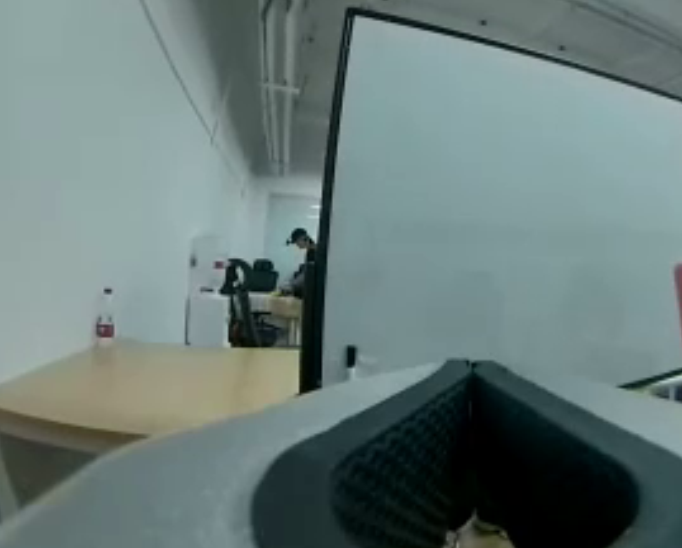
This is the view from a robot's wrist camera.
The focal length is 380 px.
1. is pixel column 406, row 8 nearer to camera compared to pixel column 396, row 130
(Y/N)
N.
2. Which has more distance from the camera: the whiteboard at column 515, row 216 or pixel column 325, row 97? Use a full sentence.
Between the whiteboard at column 515, row 216 and pixel column 325, row 97, the one that lies farther from the camera is pixel column 325, row 97.
3. Could you tell me how far apart pixel column 229, row 105 and the whiteboard at column 515, row 216 really are (m)? Use a full sentence.
The actual distance between pixel column 229, row 105 and the whiteboard at column 515, row 216 is close to 3.59 m.
